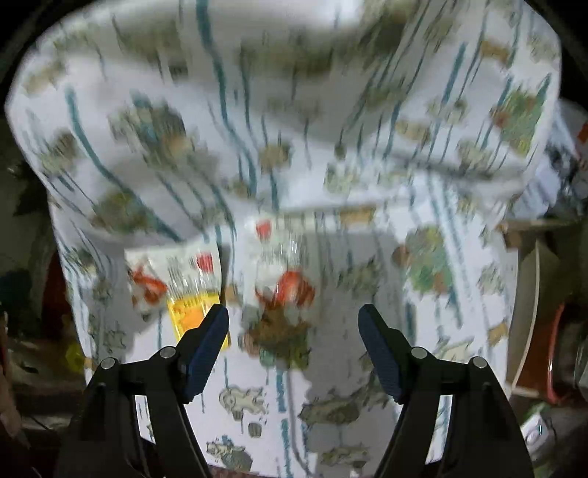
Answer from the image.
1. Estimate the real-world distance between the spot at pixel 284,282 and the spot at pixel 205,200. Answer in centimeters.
Estimated: 10.5 centimeters.
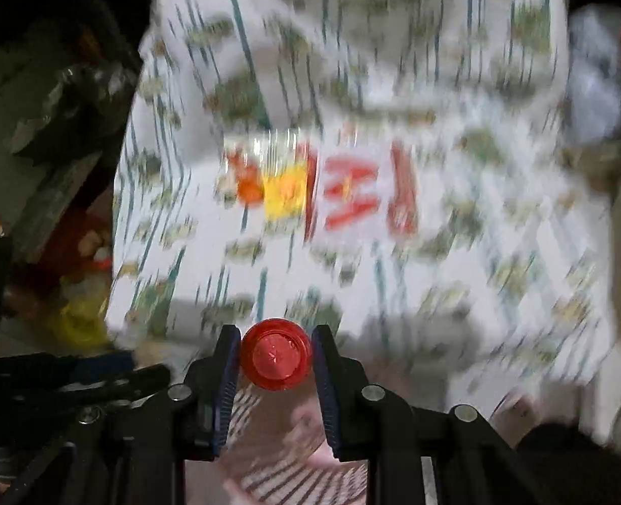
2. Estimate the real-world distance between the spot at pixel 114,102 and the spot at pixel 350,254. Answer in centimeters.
Estimated: 51.5 centimeters.
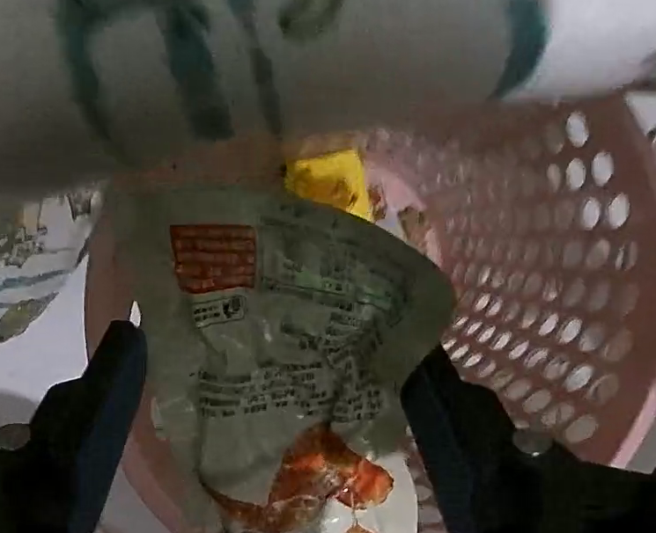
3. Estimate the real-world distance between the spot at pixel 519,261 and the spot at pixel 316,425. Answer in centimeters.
Estimated: 23.9 centimeters.
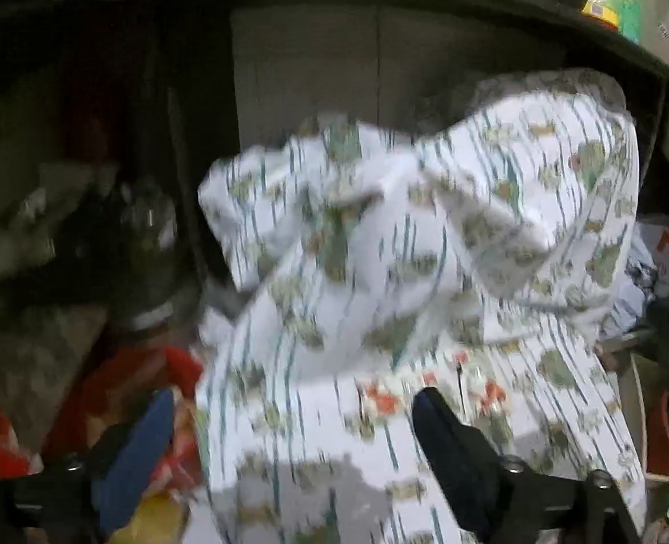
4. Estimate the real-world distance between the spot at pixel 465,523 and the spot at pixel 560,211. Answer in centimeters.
Estimated: 40.2 centimeters.
